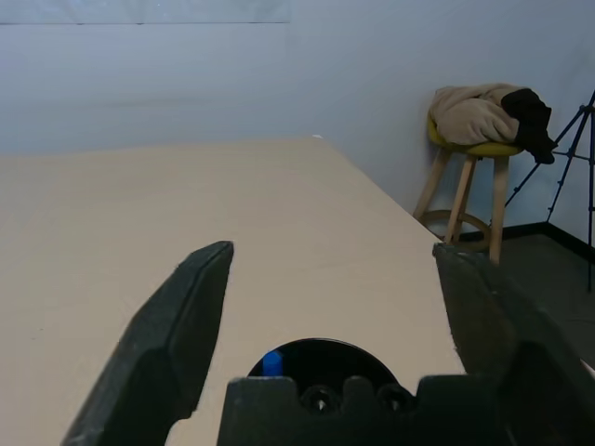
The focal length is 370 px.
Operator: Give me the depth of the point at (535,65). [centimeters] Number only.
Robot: 153
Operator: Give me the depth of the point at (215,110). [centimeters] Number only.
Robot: 130
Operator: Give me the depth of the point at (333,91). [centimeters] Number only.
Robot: 138
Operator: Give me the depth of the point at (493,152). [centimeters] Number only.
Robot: 129
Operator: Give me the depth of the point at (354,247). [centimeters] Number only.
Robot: 51
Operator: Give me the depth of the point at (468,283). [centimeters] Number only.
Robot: 10
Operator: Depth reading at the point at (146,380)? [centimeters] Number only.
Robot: 8
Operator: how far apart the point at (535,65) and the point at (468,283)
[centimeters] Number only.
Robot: 185
